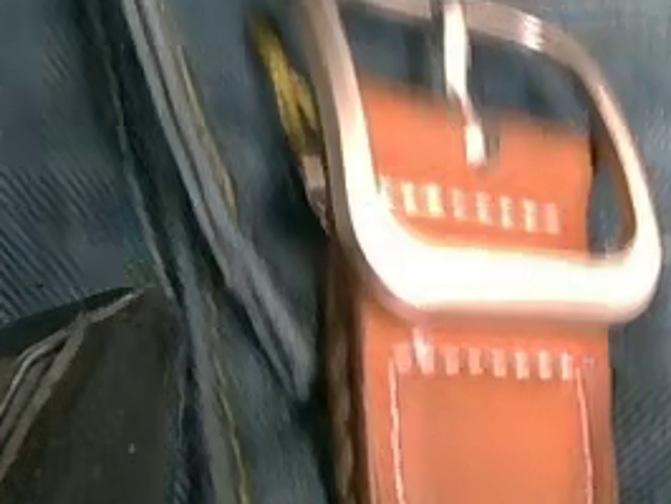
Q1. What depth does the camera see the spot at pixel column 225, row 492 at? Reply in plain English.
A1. It's 3.7 inches away.

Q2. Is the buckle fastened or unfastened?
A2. It looks unfastened, with no strap end threaded through it.

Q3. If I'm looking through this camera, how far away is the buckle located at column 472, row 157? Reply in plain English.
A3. Roughly 4.3 inches from the viewpoint.

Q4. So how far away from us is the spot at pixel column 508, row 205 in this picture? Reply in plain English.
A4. Around 4.2 inches.

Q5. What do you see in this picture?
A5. A blurry close-up shows an orange-brown strap with a shiny metal buckle lying against dark blue denim-like fabric, with a dark object at the lower left.

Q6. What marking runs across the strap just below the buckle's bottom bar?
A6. A row of short, pale stitches

